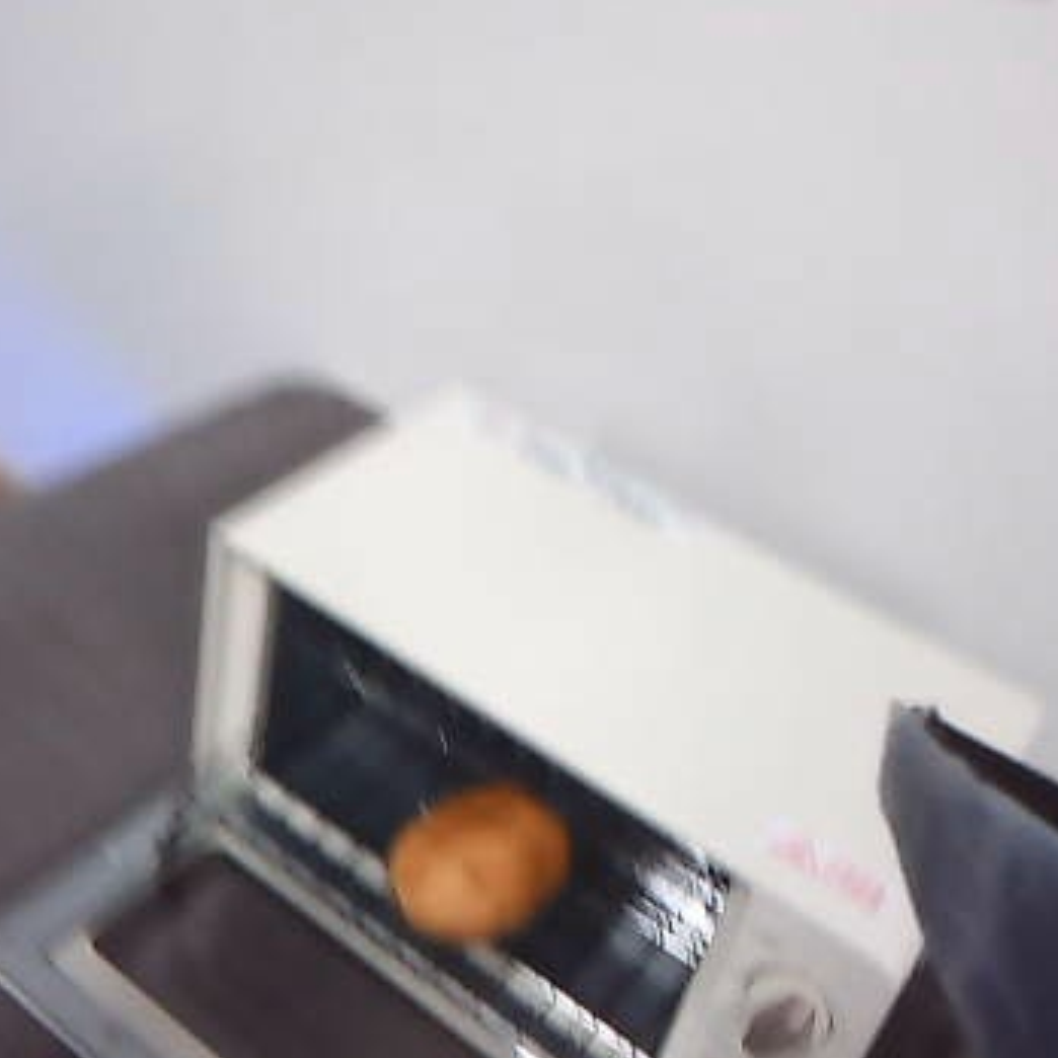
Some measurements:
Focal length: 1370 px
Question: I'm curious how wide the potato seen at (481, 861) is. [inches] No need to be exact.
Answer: Approximately 3 in.

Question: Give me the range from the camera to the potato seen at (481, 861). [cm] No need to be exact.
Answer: About 61 cm.

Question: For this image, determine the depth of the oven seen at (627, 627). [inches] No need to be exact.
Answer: It's 26 in away.

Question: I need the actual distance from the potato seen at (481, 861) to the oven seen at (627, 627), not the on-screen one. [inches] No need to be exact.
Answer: roughly 5 in

